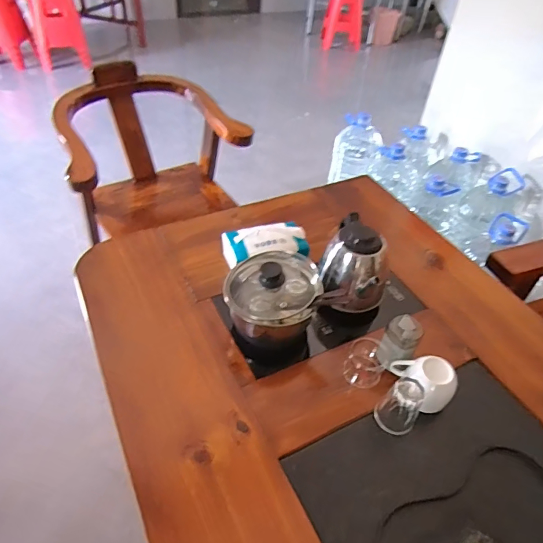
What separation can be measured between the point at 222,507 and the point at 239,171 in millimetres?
2102

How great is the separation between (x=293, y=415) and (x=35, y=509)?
39.40 inches

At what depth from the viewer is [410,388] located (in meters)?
0.622

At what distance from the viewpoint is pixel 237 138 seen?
151.0cm

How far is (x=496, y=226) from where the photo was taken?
1.526m

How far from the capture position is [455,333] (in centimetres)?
78.8

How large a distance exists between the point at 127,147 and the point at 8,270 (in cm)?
71.4

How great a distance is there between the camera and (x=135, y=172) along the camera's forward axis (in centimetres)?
169.1

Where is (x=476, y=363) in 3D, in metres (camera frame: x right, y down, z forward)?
(0.355, 0.159, 0.740)

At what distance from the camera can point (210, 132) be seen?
162.1 centimetres

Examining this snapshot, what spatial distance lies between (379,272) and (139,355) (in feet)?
1.425

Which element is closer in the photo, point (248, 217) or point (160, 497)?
point (160, 497)

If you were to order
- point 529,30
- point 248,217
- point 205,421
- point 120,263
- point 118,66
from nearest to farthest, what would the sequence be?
point 205,421 → point 120,263 → point 248,217 → point 118,66 → point 529,30

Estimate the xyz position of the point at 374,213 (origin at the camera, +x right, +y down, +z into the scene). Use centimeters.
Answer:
(25.2, -14.2, 104.6)

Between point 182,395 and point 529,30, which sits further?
point 529,30

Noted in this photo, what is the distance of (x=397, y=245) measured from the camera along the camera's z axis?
94.2 cm

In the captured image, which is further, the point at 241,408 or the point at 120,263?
the point at 120,263

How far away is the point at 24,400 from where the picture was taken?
1.498 meters

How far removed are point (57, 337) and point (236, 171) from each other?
1.324 m

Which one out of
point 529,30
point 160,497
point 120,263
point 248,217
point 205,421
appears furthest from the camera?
point 529,30

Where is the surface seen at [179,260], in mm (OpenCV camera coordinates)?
(-190, -22, 887)

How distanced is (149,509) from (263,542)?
14.9cm

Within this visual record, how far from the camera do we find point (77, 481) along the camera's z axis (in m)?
1.252
